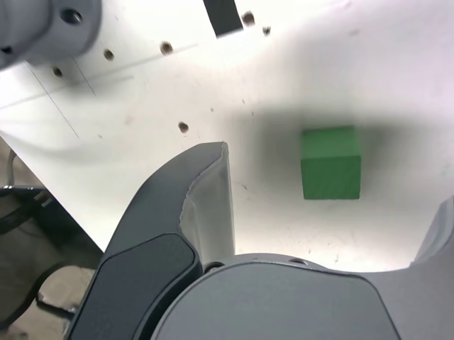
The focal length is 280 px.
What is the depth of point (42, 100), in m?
0.263
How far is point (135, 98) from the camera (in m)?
0.238
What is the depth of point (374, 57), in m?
0.178
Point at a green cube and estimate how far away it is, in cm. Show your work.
Location: (330, 162)
Opposite edges: (301, 162), (360, 162)
Apparent span = 360 - 301 = 59 px
Real span ≈ 3.7 cm
Distance = focal length × real span / apparent span = 280 × 3.7 / 59 = 17.6 cm
